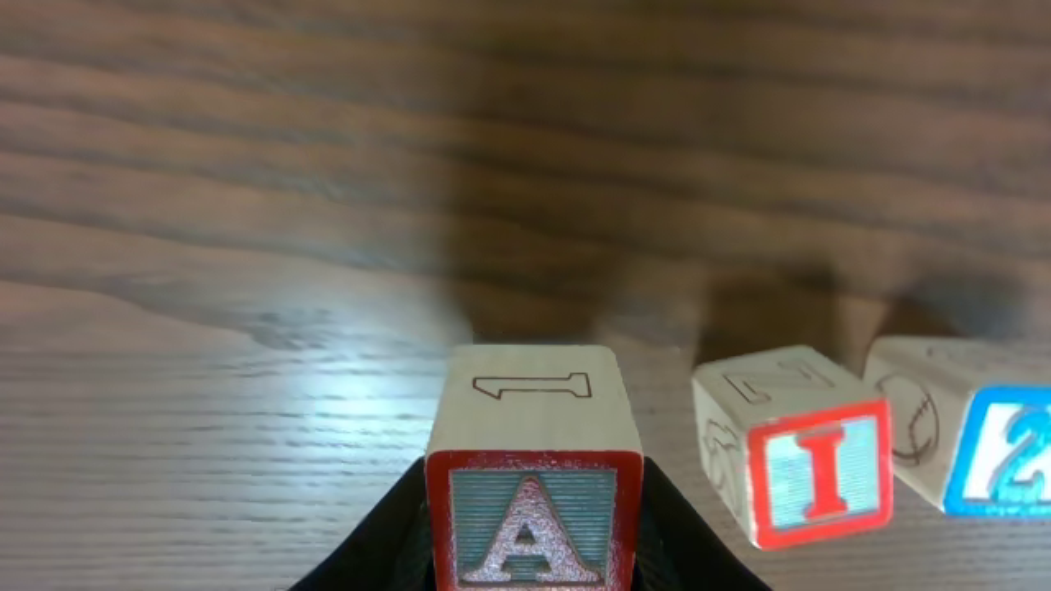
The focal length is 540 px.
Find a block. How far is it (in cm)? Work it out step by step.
Location: (534, 450)
Opposite edges: (426, 467), (641, 467)
Apparent size = 641 − 426 = 215 px
Real size ≈ 2.9 cm
Depth = focal length × real size ÷ apparent size = 540 × 2.9 ÷ 215 = 7.3 cm
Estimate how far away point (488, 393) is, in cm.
8.2
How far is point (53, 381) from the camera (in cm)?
12.4
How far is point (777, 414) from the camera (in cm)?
10.2
